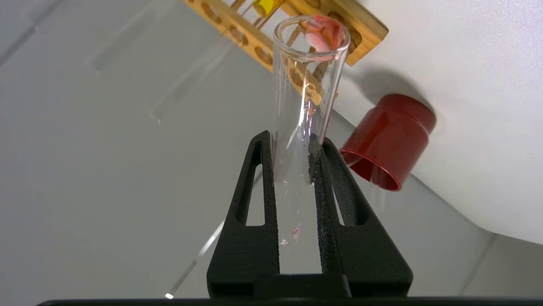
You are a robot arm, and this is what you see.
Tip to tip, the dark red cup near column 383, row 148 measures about 11.2 centimetres.
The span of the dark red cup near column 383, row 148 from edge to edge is 7.4 centimetres.
